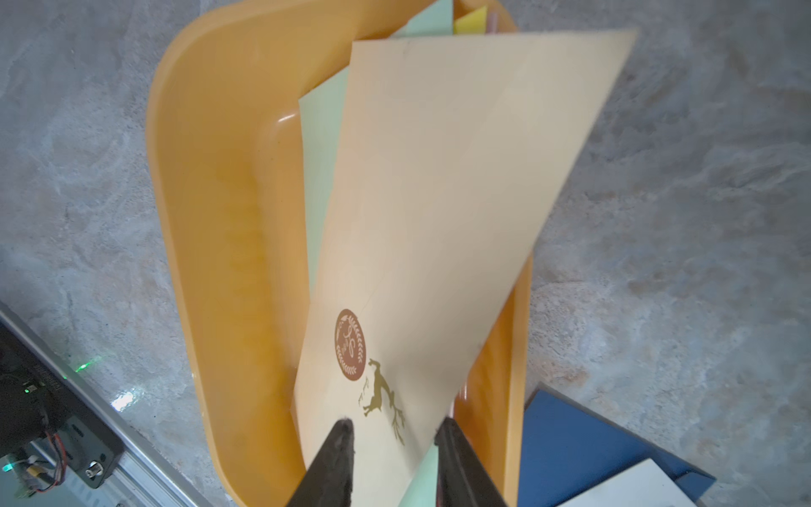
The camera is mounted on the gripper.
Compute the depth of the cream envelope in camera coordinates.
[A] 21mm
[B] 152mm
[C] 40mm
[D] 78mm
[D]
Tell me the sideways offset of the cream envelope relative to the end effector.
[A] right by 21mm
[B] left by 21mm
[A]
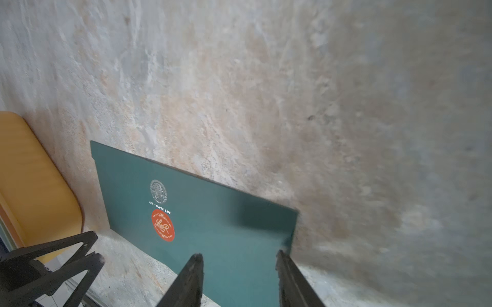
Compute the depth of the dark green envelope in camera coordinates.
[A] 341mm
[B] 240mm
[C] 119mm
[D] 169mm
[C]
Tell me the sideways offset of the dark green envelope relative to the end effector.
Left by 8mm.
